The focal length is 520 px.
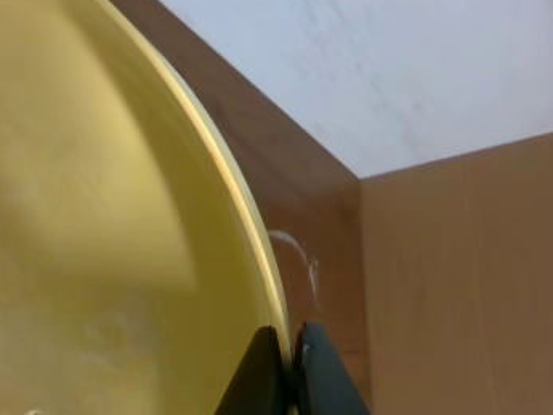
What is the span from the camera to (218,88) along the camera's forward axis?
24.02 inches

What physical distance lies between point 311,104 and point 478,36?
0.771 ft

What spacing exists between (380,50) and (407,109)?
5.39 inches

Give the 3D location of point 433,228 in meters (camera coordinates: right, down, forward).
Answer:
(0.246, 0.032, 0.818)

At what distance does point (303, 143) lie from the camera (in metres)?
0.77

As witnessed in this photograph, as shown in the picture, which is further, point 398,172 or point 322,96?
point 398,172

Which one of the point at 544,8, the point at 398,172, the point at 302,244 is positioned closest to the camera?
the point at 544,8

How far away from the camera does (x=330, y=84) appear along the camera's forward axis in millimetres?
678

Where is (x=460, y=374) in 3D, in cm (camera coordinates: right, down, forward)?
(25.3, 22.8, 72.7)

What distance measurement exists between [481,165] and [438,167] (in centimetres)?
6.8

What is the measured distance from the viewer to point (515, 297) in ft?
2.36

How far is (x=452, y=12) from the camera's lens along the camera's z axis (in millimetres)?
557

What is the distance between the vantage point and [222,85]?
61.9 cm

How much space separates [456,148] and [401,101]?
0.543 ft

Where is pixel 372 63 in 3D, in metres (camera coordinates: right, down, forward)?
(0.120, -0.180, 0.639)

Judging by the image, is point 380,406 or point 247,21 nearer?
point 247,21

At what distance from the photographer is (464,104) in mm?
714

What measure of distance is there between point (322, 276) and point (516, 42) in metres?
0.39

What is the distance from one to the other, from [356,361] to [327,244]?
173mm

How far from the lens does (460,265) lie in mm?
775

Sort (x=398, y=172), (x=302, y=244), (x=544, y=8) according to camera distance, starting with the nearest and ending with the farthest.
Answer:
(x=544, y=8), (x=302, y=244), (x=398, y=172)

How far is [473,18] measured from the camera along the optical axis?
567mm
